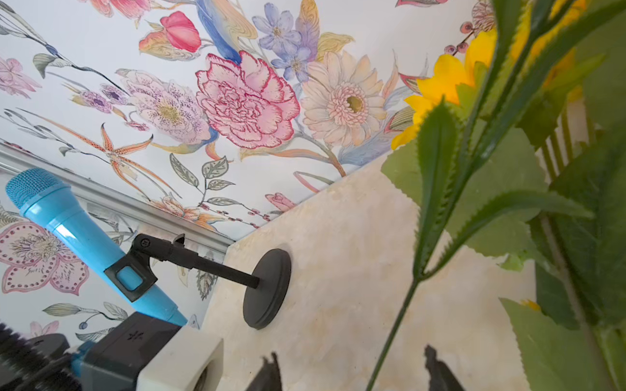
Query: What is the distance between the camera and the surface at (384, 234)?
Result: Approx. 33.4 cm.
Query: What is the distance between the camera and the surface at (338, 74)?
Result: Approx. 35.3 cm.
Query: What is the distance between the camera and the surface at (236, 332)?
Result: Approx. 54.0 cm.
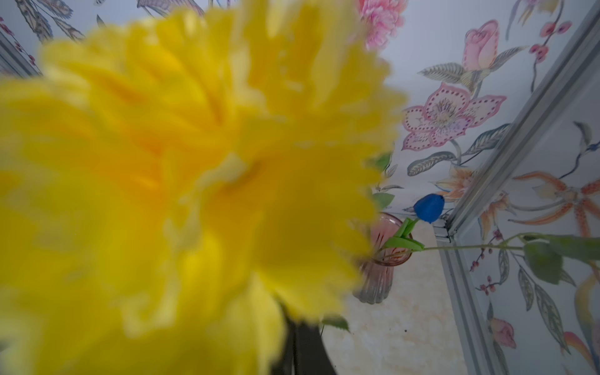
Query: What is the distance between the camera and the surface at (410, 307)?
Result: Approx. 48.2 cm.
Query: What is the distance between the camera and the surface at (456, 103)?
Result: Approx. 40.7 cm.
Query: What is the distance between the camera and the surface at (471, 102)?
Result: Approx. 40.0 cm.
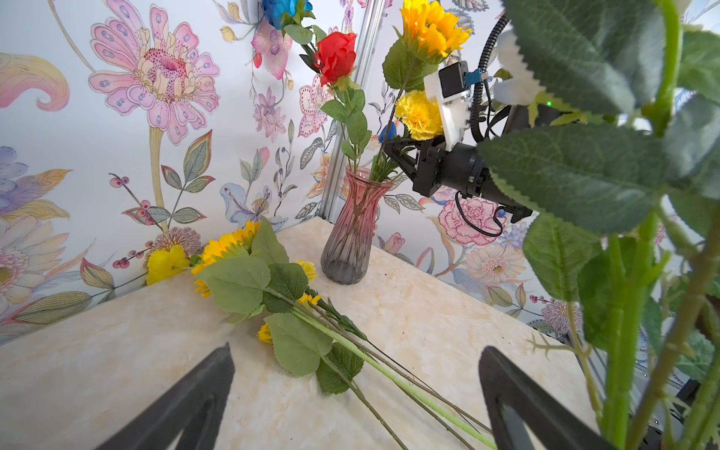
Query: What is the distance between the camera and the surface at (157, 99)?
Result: Approx. 32.8 cm.
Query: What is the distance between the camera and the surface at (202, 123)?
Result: Approx. 39.2 cm.
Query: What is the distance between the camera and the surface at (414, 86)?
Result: Approx. 34.5 cm.
